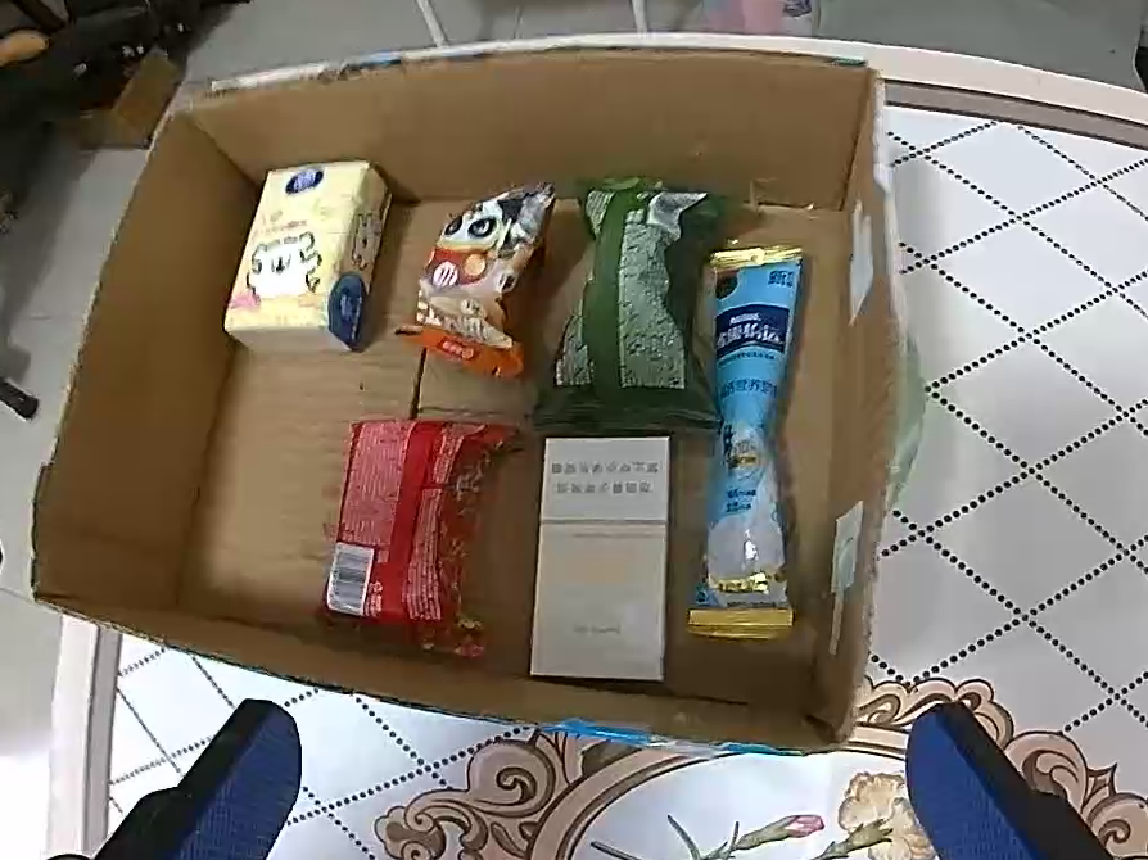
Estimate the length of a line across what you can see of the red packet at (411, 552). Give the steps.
Physical span ≈ 9.5 cm
Edges: (401, 628), (430, 419)
Apparent span = sqrt((430 - 401)^2 + (628 - 419)^2) = 211 px
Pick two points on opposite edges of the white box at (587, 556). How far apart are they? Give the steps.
Physical span ≈ 5.7 cm
Edges: (537, 555), (668, 560)
Apparent span = sqrt((668 - 537)^2 + (560 - 555)^2) = 131 px
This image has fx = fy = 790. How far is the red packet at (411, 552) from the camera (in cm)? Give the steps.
Depth = focal length * physical span / apparent span = 790 * 9.5 / 211 = 35.6 cm
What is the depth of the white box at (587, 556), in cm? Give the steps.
Depth = focal length * physical span / apparent span = 790 * 5.7 / 131 = 34.4 cm
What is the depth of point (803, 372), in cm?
35.6
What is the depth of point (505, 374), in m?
0.360
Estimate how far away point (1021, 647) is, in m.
0.321
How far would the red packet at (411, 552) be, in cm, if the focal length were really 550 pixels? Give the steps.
Depth = focal length * physical span / apparent span = 550 * 9.5 / 211 = 24.8 cm
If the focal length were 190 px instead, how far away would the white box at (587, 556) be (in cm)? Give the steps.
Depth = focal length * physical span / apparent span = 190 * 5.7 / 131 = 8.3 cm
